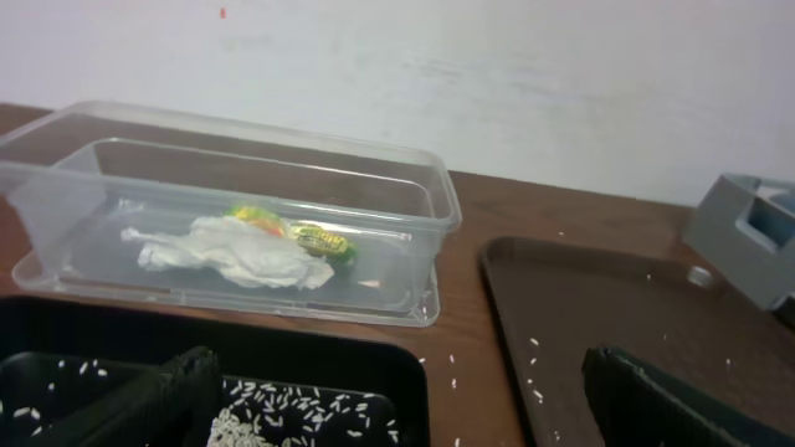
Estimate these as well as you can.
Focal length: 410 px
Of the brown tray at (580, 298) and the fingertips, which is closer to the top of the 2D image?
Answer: the brown tray at (580, 298)
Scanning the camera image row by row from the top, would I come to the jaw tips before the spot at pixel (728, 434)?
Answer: yes
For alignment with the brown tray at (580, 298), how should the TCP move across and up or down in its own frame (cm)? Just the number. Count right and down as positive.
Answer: (+18.0, +17.1)
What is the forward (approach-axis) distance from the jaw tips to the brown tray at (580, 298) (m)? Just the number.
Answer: 0.257
